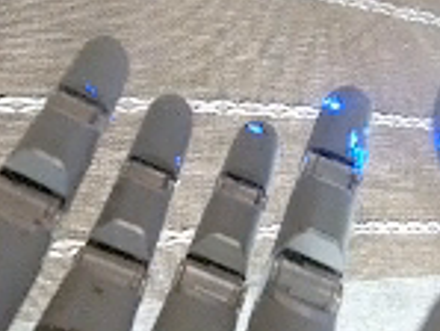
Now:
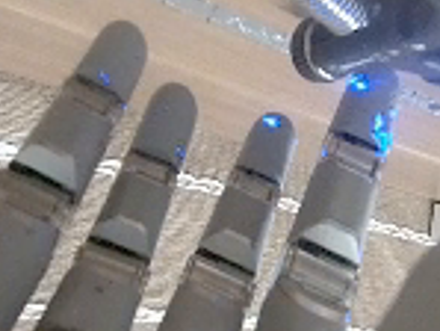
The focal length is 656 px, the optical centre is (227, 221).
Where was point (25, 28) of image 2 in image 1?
out of view
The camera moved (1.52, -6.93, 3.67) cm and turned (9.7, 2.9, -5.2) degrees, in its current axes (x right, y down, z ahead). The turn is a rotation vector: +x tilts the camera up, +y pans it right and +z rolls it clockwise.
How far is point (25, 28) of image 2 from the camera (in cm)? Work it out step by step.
In image 1: out of view, so can't triangulate
Estimated depth: about 34.2 cm
